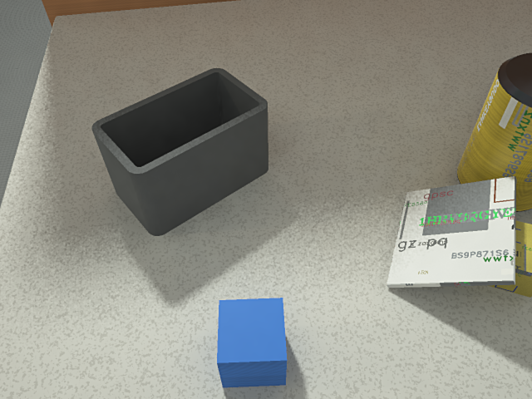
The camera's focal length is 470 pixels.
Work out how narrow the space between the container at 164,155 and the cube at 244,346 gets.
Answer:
approximately 9.9cm
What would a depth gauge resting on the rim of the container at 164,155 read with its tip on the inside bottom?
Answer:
approximately 6.7cm
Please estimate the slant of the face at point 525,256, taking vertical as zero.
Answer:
approximately 90 degrees
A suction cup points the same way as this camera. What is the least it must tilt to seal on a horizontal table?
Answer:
approximately 41 degrees
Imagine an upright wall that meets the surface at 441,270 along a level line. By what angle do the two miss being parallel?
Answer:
approximately 58 degrees
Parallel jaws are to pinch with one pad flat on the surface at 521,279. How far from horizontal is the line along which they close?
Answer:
approximately 0 degrees
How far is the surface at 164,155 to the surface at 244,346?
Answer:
approximately 14.7cm
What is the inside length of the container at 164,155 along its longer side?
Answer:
approximately 11.3cm
